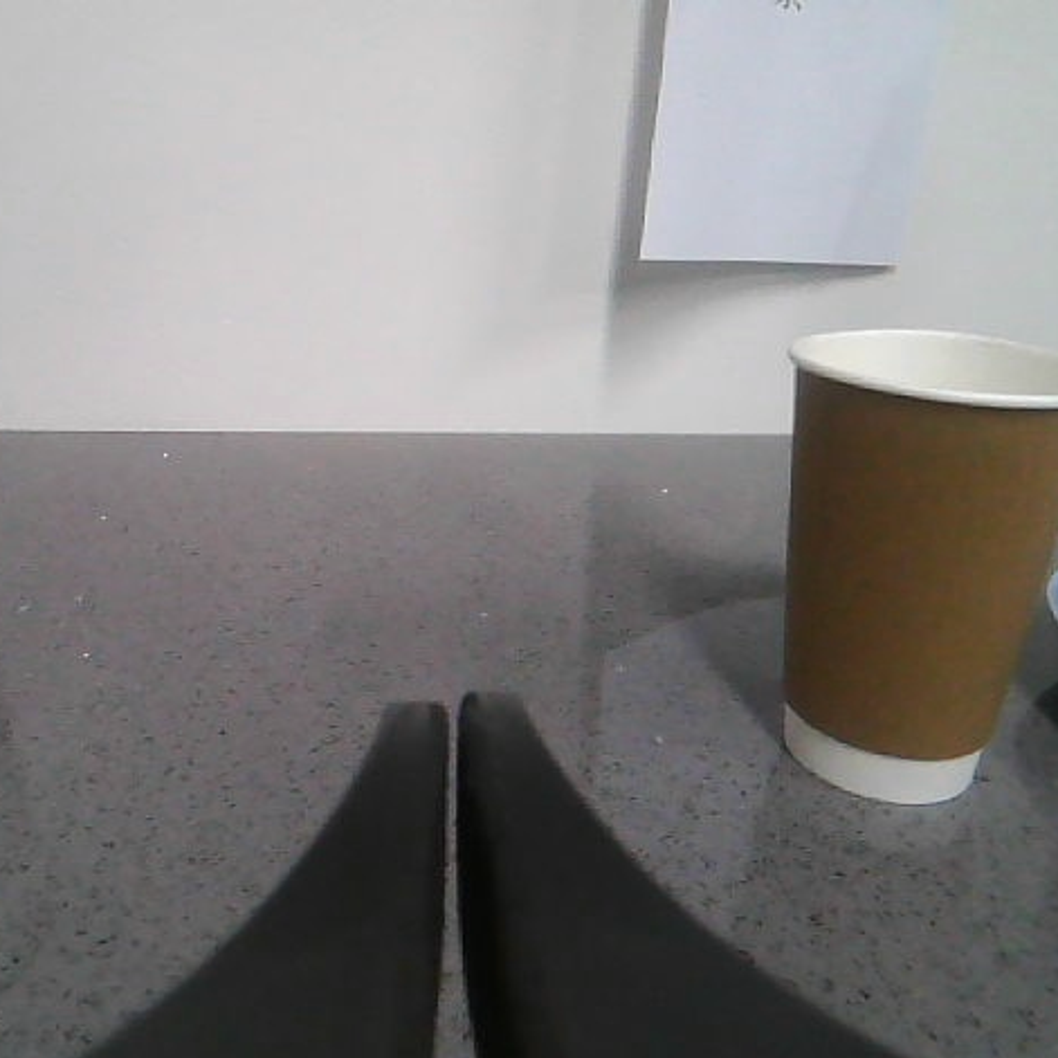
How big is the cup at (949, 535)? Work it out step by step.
Physical size: about 14.7 cm
Edges: (944, 799), (954, 332)
Size in pixels = sqrt((954 - 944)^2 + (799 - 332)^2) = 467 px
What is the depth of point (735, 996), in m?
0.07
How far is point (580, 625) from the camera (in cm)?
45.1
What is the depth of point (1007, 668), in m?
0.32
